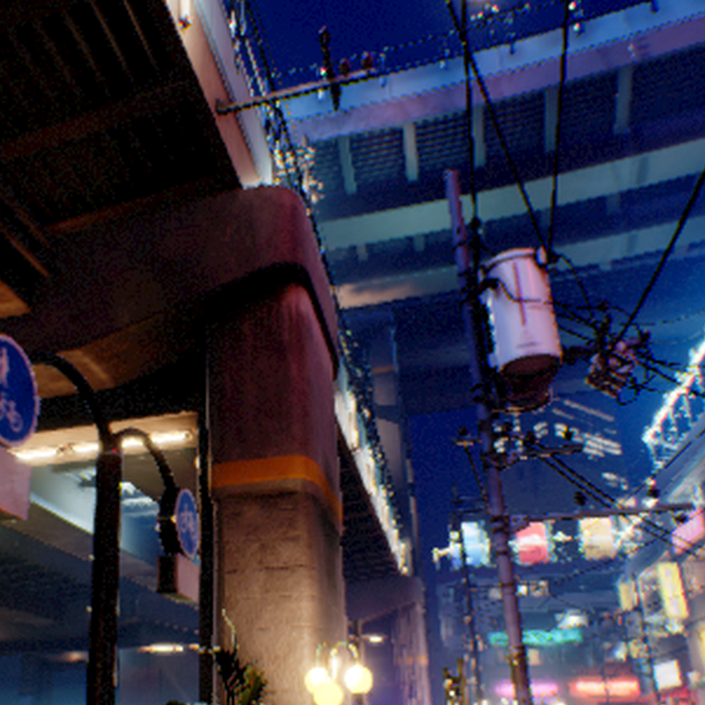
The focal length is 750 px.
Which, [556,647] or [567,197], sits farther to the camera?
[556,647]

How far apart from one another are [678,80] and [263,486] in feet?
95.6

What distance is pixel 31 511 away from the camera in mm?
20774

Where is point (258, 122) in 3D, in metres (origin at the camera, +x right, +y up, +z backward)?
(-1.76, 3.94, -13.85)

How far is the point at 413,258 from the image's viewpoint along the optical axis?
132ft

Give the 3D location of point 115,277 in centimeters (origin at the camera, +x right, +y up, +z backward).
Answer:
(-367, 112, -1134)

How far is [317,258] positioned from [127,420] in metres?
4.18

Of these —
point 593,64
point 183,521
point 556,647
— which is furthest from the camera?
point 556,647

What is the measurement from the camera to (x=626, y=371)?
10.9 metres

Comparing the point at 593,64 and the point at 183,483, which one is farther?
the point at 593,64

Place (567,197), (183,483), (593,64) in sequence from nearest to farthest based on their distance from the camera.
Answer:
(183,483) → (593,64) → (567,197)

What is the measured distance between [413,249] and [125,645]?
27665 mm

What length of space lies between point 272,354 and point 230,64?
4.56m

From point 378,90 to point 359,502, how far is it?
17204 millimetres

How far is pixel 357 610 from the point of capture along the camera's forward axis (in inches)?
1548

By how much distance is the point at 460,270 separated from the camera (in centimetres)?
1227

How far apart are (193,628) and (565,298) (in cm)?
2987

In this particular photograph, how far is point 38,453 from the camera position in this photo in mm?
12604

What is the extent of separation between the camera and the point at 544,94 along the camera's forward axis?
32.5 m

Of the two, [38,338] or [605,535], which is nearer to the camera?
[38,338]

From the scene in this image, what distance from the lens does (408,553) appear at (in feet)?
134

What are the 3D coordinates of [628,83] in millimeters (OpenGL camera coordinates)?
(10022, 9820, -32526)

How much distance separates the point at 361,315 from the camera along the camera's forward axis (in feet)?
155
